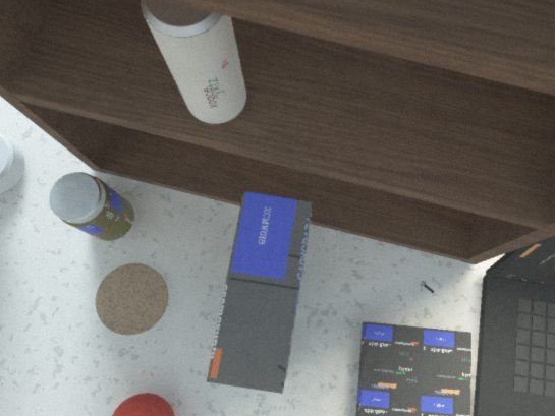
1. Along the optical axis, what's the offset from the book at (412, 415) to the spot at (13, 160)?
9.6cm
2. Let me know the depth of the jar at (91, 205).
52.6cm
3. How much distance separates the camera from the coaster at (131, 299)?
60.3cm
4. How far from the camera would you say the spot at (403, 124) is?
41.8cm
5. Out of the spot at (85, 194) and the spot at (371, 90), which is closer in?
the spot at (371, 90)
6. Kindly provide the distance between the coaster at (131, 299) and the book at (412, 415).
36.4cm
